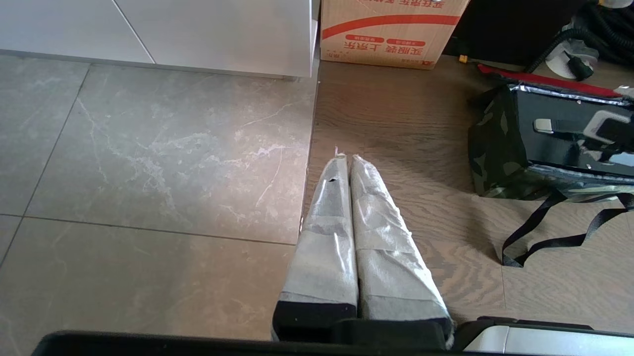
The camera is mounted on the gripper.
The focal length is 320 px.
**Depth reading at the camouflage bag? Answer in a sentence. (Use 'unknown' if it's out of view.)**
The depth of the camouflage bag is 0.657 meters.

**distance from camera to the spot at (461, 84)? Answer in a sentence.**
The spot at (461, 84) is at a depth of 0.839 meters.

**So how far away from us is the spot at (156, 198) in this picture? Answer in a sentence.**
The distance from the camera to the spot at (156, 198) is 0.708 meters.

